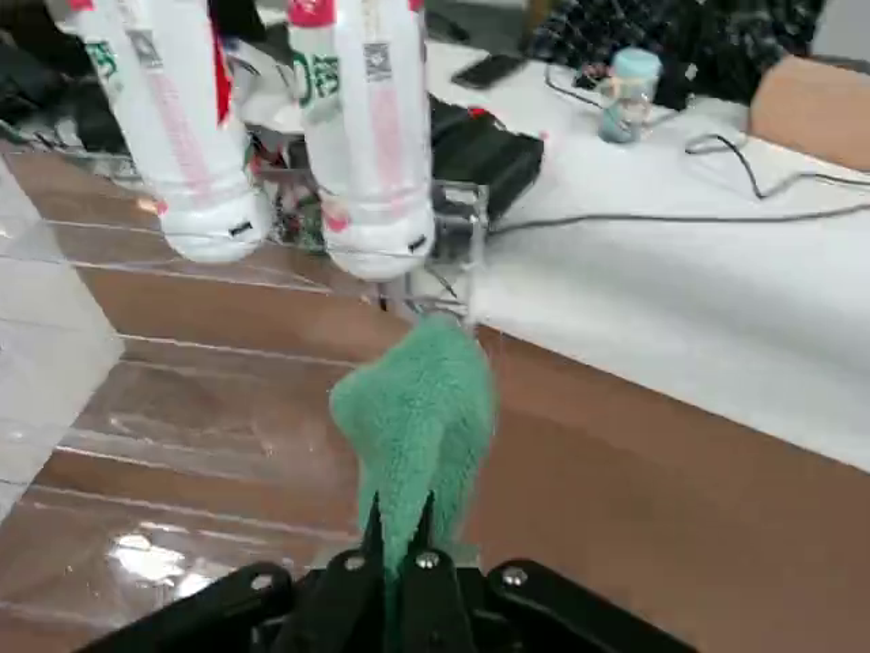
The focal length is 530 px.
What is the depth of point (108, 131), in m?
0.779
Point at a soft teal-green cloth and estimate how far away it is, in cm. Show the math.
Location: (415, 411)
Opposite edges: (360, 459), (493, 425)
Size in pixels = sqrt((493 - 360)^2 + (459 - 425)^2) = 137 px
Real size: about 4.0 cm
Distance = focal length * real size / size in pixels = 530 * 4.0 / 137 = 15.5 cm
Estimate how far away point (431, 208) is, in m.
0.293
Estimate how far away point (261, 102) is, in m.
0.890
